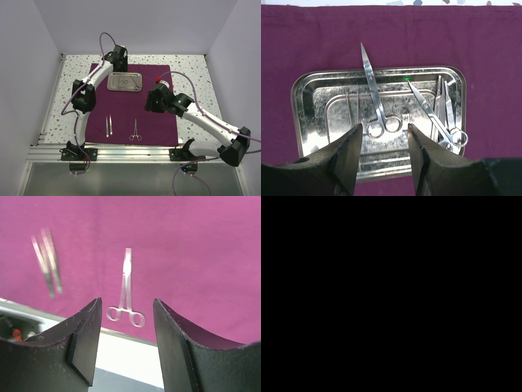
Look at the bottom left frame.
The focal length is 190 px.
Operator: I need to line up with the forceps at (126, 292). How far sideways?
Robot: 0.3 cm left
Operator: How much reach is still needed along the approach axis to get level with the forceps at (126, 292)?
Robot: ~11.8 cm
